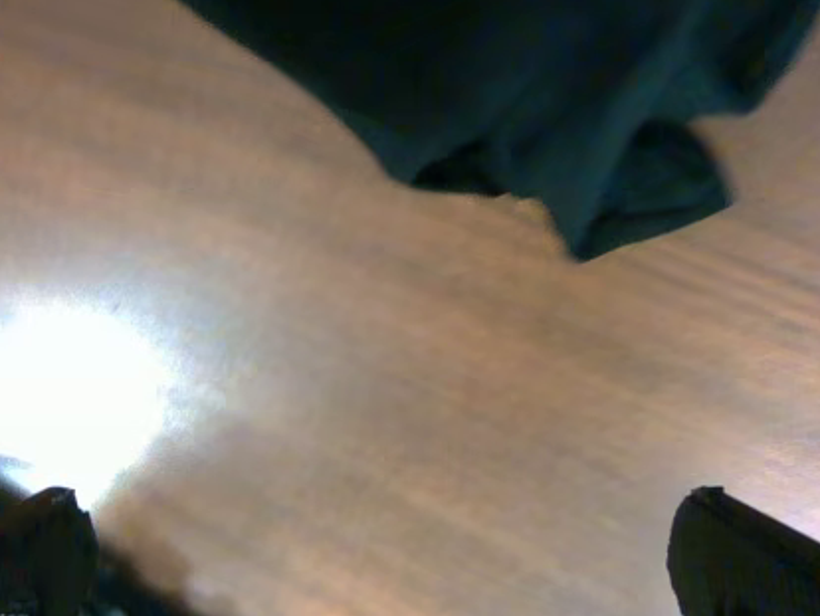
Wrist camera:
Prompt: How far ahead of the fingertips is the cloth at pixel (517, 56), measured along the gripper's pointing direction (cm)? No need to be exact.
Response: About 29 cm

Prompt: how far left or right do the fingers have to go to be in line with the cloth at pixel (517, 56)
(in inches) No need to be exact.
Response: Right: 3 in

